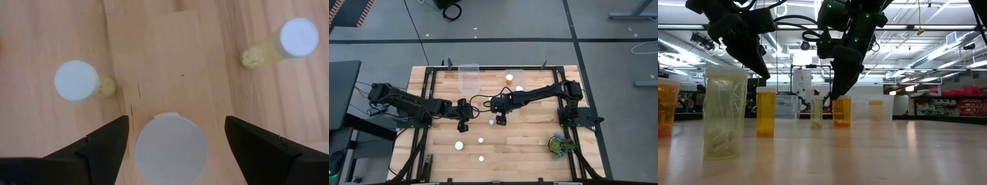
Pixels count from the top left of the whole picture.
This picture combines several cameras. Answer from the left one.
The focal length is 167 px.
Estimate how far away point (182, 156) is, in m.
0.099
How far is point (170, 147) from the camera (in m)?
0.099
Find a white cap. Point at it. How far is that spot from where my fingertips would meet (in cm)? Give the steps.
Where the fingertips would meet: at (179, 122), depth: about 10.9 cm
White cap: at (170, 149), depth: about 9.9 cm
Ahead = object depth - fingertip depth = 9.9 - 10.9 = -1.0 cm
Right of the fingertips: about -0.6 cm
Down from the fingertips: about 1.5 cm
Straight-line distance = sqrt(ahead^2 + right^2 + down^2) = sqrt((-1.0)^2 + (-0.6)^2 + 1.5^2) = 1.9 cm
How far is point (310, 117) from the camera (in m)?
0.173
